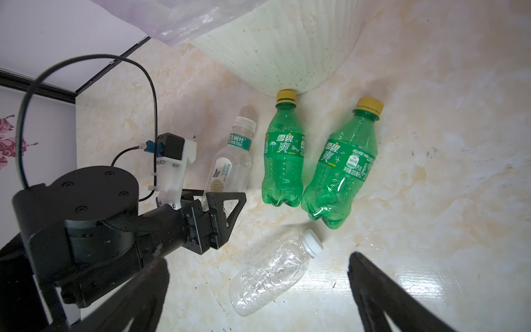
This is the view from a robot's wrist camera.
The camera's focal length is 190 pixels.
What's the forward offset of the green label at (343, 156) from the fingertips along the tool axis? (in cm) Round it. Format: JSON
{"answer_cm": 14}

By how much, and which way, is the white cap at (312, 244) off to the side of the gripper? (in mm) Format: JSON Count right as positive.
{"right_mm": 79}

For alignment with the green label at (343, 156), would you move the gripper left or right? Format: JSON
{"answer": "right"}

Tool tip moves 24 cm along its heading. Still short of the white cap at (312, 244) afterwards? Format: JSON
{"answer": false}

